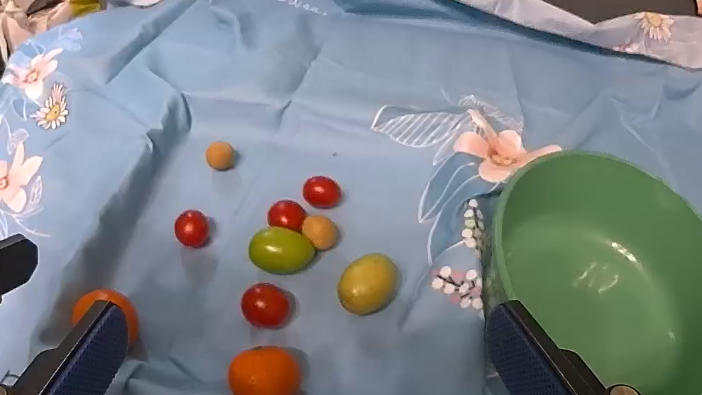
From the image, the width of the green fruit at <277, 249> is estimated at 43 mm.
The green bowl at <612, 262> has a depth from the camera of 294 mm.
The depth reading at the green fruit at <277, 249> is 297 mm.
